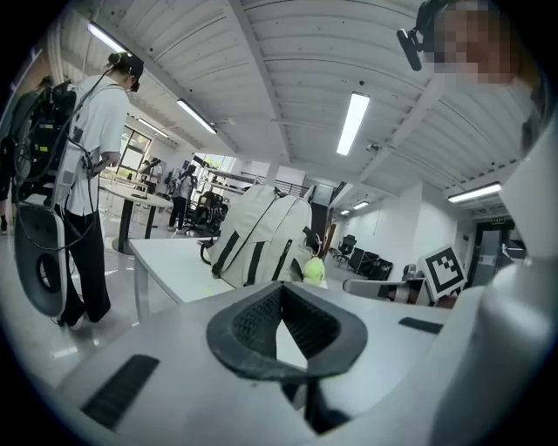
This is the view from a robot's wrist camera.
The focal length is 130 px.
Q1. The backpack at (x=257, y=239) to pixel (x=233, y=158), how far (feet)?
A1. about 14.9ft

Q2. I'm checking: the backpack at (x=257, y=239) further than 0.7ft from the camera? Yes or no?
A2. yes

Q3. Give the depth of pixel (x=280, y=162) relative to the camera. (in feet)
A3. about 12.1ft

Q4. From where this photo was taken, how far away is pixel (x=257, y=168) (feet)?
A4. about 13.7ft

